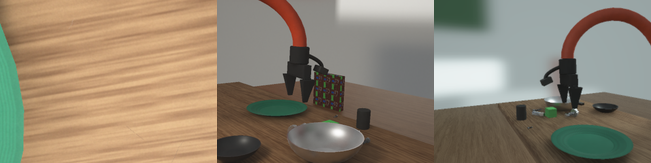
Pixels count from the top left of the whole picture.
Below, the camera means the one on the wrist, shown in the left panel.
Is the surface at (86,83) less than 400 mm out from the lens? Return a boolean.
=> True
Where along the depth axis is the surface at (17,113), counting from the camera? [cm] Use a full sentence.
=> Relative to the camera, the surface at (17,113) sits at a depth of 18.0 cm.
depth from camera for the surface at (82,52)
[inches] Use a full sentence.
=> The surface at (82,52) appears at a camera distance of 7.3 in.
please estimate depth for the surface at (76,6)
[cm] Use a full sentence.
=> The surface at (76,6) is at a depth of 17.7 cm.
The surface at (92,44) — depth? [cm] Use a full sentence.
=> The estimated depth of the surface at (92,44) from the camera is 18.5 cm.
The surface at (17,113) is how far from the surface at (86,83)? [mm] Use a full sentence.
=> Measured point to point, the surface at (86,83) and the surface at (17,113) are 34 mm apart.
